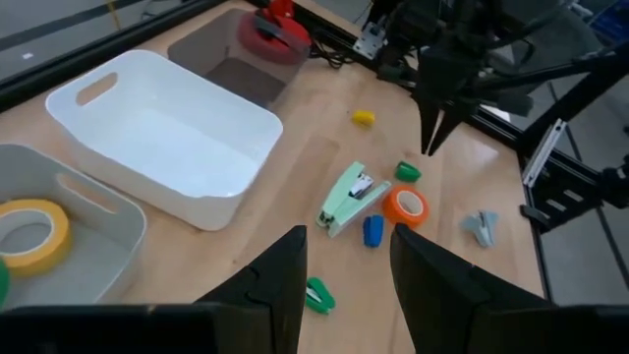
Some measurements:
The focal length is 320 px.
How far away along the pointing direction is the grey bin at (90, 278) from the gripper fingertips in cm? No need to be exact.

approx. 13 centimetres

How far away along the pointing direction is the yellow tape roll at (25, 211) from the gripper fingertips in cm? No need to be exact.

approx. 15 centimetres

Move the end effector until it points at the grey bin at (90, 278) — how far in each direction, sideways and vertical in cm? No need to be exact.

21 centimetres to the left; 12 centimetres down

